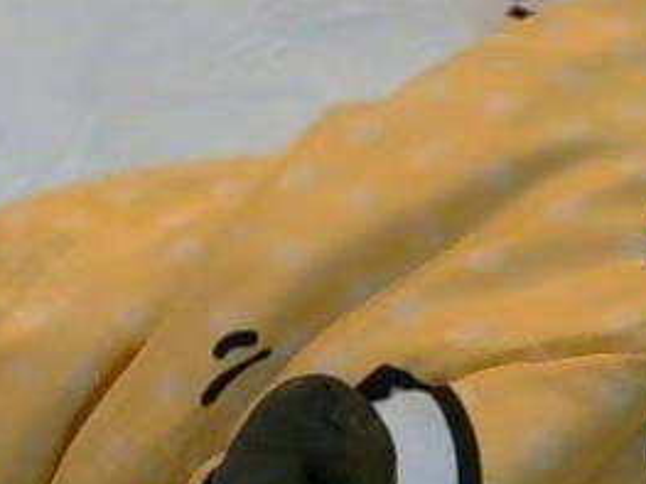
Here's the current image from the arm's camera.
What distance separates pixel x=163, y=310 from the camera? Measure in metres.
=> around 0.332 metres
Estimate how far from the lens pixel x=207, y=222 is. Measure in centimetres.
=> around 35.4 centimetres
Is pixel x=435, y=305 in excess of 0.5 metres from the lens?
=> no
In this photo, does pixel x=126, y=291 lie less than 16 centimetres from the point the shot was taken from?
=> no
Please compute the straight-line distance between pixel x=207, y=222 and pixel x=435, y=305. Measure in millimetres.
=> around 103 millimetres
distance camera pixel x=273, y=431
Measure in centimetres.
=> around 9.3 centimetres
